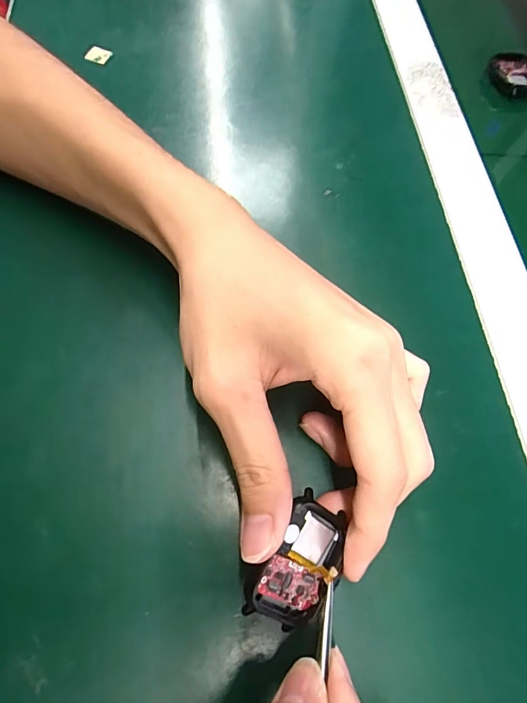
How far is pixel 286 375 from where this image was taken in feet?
0.51

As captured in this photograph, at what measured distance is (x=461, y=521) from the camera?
185 mm

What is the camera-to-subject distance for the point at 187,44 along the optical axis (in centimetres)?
31.6

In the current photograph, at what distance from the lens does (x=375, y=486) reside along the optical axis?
0.475 ft

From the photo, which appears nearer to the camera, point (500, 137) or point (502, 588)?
point (502, 588)

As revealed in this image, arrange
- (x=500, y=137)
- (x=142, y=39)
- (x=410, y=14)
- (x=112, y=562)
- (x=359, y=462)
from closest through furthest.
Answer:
(x=359, y=462)
(x=112, y=562)
(x=142, y=39)
(x=410, y=14)
(x=500, y=137)

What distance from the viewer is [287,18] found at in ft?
1.12

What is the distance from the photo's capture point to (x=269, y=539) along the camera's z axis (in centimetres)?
14.1

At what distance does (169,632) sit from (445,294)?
8.76 inches

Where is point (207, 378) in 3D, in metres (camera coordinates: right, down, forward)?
(-0.021, 0.010, 0.151)

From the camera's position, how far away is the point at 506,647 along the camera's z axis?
0.17 m

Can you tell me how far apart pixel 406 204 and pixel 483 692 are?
0.26 meters

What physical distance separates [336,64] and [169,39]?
0.430 ft

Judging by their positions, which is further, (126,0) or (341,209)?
(126,0)

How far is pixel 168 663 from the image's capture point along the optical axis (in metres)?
0.16

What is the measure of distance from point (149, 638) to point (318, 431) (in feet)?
0.36

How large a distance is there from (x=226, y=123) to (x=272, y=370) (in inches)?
8.40

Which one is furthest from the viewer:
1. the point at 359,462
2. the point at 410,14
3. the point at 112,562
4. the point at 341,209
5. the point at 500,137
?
the point at 500,137

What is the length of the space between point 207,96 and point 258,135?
0.05m

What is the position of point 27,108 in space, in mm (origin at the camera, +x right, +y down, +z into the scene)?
(-114, -117, 200)

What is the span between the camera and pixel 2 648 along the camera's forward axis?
15.6 cm

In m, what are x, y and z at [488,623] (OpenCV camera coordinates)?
(0.097, 0.117, 0.170)

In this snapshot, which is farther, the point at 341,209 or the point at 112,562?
the point at 341,209
